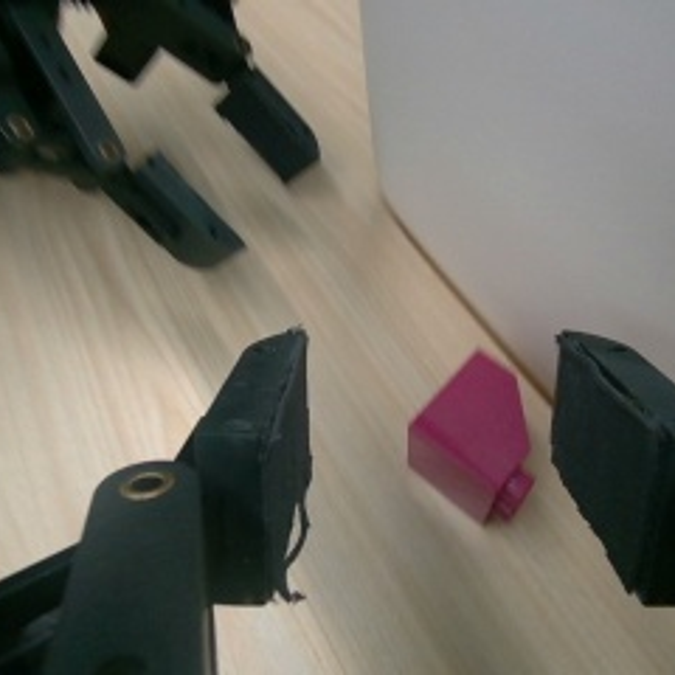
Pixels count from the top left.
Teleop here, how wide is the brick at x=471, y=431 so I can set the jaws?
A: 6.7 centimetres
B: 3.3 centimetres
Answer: B: 3.3 centimetres
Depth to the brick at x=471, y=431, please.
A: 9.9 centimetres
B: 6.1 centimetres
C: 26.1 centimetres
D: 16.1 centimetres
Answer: D: 16.1 centimetres
